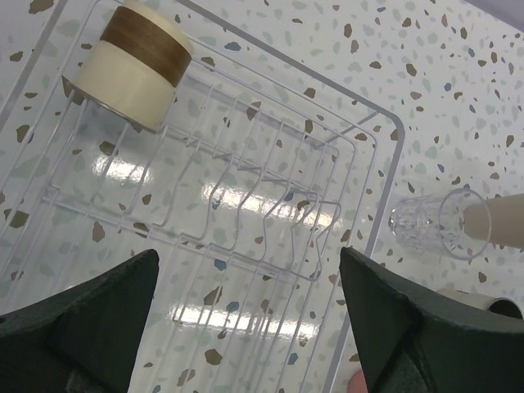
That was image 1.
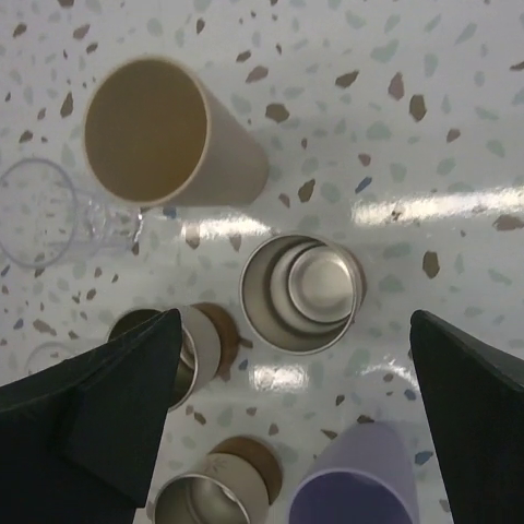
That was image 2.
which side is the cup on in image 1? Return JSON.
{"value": "right"}
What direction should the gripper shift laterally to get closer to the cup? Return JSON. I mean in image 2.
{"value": "left"}
